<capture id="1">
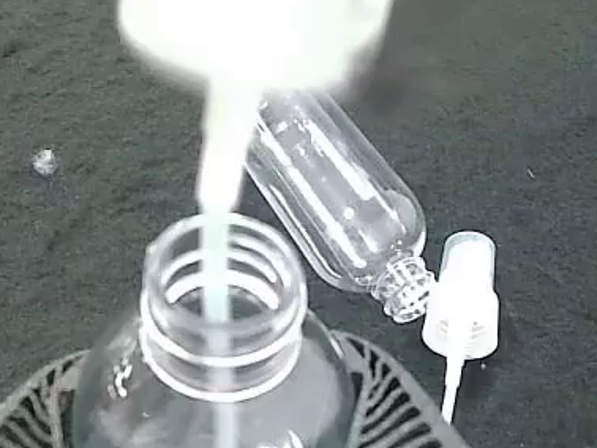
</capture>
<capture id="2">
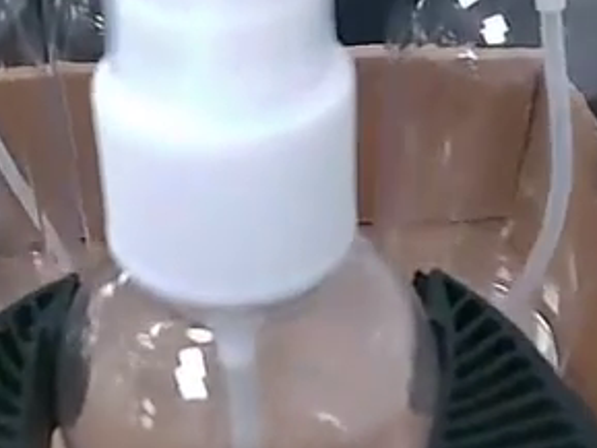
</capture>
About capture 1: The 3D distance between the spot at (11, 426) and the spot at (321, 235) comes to 16 cm.
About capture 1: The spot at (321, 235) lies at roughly 25 cm from the camera.
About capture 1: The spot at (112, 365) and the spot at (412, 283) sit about 14 cm from each other.
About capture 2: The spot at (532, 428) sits 10 cm from the camera.
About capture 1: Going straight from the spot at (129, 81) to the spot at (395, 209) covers 14 cm.
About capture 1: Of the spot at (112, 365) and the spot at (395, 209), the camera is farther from the spot at (395, 209).
